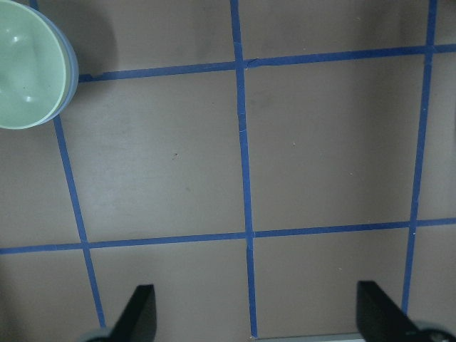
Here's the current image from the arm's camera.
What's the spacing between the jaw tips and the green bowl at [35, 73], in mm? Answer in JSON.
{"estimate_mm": 408}

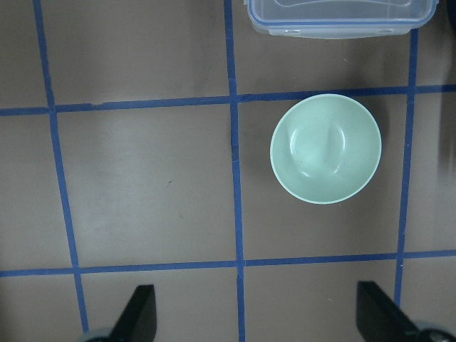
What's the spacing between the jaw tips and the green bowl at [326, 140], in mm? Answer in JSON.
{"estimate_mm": 327}

